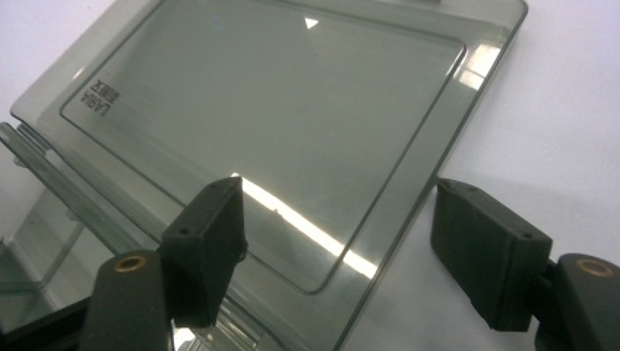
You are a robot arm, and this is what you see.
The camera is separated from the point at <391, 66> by 13.2 cm.
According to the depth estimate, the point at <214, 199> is 8.4 cm from the camera.
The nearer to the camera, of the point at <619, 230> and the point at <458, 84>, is the point at <619, 230>.
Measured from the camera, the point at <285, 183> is 13.4 cm away.
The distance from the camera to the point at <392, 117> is 12.6 cm.
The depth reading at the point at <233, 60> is 16.4 cm.
